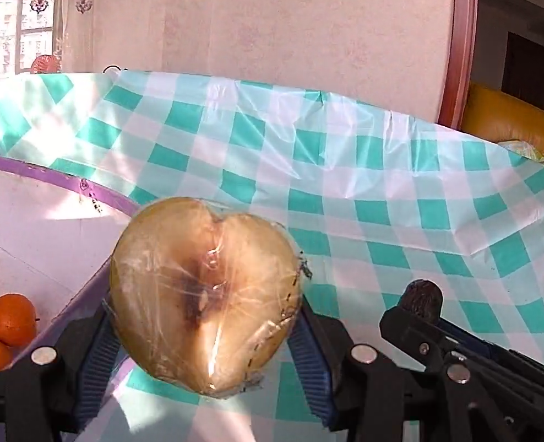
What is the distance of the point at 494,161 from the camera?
55.6cm

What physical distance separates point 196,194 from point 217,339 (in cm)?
39.9

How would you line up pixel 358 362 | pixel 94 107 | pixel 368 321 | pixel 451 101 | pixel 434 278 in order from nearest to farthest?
pixel 358 362 < pixel 368 321 < pixel 434 278 < pixel 94 107 < pixel 451 101

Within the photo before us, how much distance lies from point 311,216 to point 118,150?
0.999 ft

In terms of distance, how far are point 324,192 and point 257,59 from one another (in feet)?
2.186

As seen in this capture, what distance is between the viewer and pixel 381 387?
0.068m

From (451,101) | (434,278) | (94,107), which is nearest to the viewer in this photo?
(434,278)

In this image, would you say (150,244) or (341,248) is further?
(341,248)

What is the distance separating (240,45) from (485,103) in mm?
1132

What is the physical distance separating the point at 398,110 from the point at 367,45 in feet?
0.676

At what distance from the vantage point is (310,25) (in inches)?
35.75

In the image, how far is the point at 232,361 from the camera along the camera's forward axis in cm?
9.2

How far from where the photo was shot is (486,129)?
4.159 ft

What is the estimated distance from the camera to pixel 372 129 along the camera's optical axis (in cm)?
57.7

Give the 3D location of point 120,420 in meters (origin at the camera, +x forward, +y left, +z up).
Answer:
(0.191, 0.099, -0.143)

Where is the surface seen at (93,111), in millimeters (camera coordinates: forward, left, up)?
(461, 276, 175)

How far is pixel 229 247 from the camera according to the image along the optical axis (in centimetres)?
10.4

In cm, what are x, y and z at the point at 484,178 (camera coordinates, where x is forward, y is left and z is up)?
(54.9, -40.9, 7.1)

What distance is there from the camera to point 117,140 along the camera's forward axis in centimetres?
45.7

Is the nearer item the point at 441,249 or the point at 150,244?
the point at 150,244

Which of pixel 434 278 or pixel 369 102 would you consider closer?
pixel 434 278

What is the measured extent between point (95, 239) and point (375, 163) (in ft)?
1.572

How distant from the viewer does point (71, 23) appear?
93.8 cm
